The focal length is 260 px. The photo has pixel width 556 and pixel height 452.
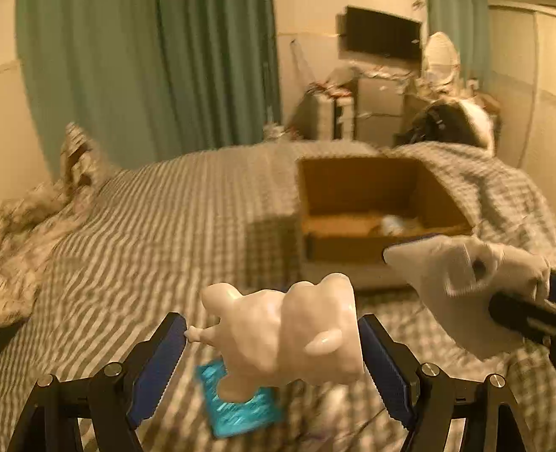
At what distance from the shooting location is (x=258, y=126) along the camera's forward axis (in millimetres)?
2219

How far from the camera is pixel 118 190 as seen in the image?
1.933 ft

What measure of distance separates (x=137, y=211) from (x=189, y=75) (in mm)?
1918

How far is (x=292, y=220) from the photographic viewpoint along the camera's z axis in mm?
451

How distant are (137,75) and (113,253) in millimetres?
1452

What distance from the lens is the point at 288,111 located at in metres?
2.131

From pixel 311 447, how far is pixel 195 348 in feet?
0.586

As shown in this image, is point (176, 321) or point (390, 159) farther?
point (390, 159)

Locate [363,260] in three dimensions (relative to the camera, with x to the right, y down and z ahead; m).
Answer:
(0.096, 0.037, 0.279)

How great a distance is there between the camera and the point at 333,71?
1902 mm

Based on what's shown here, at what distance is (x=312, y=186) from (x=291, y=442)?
0.367 metres

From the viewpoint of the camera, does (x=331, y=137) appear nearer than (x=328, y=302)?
No

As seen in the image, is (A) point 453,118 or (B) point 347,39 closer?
(A) point 453,118

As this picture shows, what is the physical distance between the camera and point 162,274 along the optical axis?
37.2 cm

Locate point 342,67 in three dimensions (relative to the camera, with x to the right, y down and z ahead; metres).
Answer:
(0.544, -1.352, 1.871)

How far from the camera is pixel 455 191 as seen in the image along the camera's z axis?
1.596 feet

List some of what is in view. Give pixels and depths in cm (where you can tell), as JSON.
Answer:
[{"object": "wall TV", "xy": [382, 33]}, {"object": "rumpled blanket", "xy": [28, 221]}, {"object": "blue patterned packet", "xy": [243, 421], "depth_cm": 19.4}, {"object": "open cardboard box", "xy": [378, 208], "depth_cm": 45.7}]

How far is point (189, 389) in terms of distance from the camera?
21.4 cm
